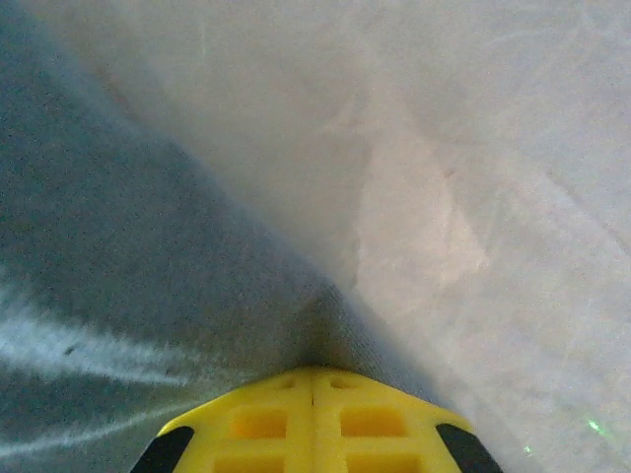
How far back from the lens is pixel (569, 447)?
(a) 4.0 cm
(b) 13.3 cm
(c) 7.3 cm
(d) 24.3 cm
(b) 13.3 cm

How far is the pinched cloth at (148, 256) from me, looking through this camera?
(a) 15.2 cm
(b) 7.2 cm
(b) 7.2 cm

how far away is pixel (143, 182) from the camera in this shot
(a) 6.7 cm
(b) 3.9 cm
(a) 6.7 cm

